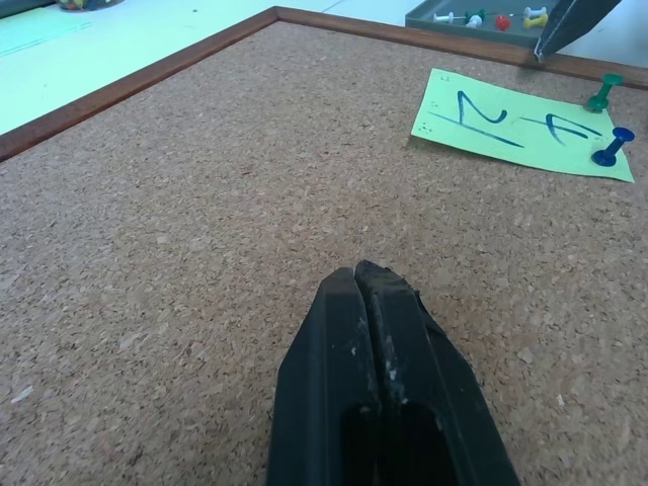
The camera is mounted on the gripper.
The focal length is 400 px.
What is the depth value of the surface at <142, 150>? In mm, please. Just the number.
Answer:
163
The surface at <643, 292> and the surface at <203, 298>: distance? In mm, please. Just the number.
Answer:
118
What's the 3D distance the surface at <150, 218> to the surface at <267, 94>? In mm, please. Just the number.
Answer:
90
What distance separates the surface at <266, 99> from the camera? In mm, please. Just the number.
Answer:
186
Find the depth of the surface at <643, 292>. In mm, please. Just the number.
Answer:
104
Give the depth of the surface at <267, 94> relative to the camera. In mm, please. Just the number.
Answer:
190
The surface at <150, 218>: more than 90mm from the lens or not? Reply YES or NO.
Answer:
YES
